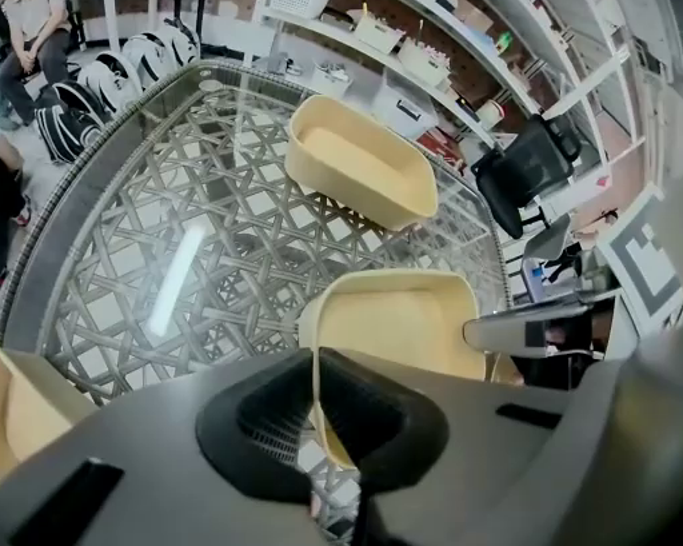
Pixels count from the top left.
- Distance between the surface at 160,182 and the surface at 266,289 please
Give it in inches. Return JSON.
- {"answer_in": 5.4}
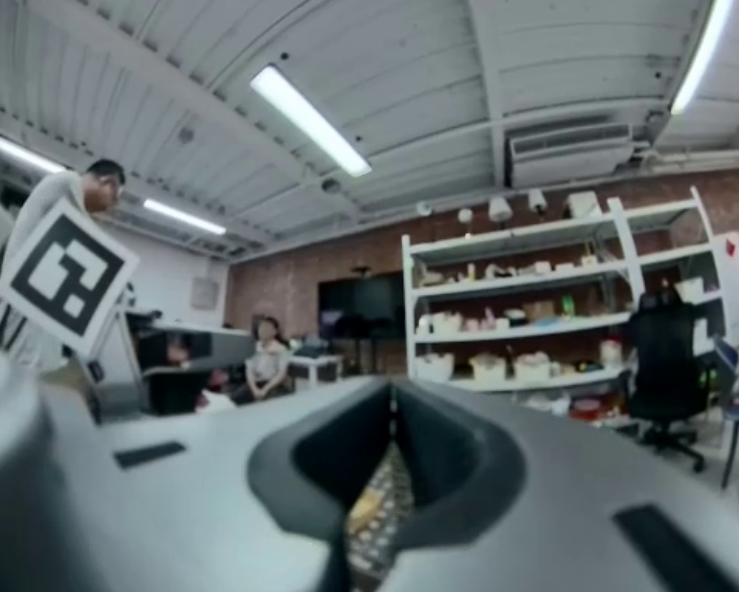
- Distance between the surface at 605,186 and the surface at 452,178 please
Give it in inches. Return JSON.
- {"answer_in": 73.4}
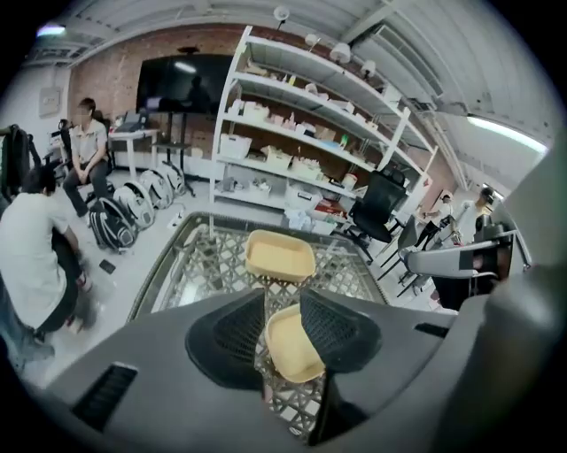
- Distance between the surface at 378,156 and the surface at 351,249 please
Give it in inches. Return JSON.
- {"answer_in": 92.7}
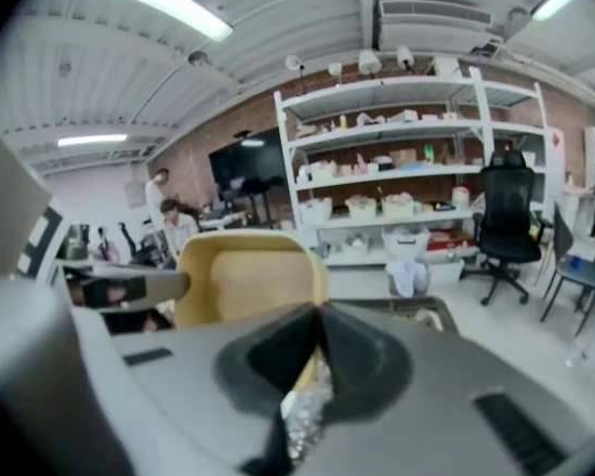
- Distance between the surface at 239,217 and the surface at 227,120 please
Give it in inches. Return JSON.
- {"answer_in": 64.5}
